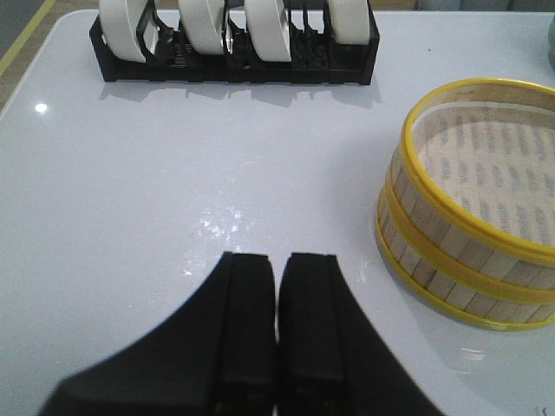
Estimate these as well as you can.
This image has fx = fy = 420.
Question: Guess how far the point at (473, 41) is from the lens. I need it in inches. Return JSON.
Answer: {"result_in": 29.0}

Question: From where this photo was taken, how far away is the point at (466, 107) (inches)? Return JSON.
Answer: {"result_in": 16.9}

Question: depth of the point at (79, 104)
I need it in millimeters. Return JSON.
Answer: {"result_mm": 607}

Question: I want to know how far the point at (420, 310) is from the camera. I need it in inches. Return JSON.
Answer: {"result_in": 16.2}

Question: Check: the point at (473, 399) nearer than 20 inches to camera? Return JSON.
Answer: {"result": true}

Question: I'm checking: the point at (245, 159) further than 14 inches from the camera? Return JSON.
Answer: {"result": true}

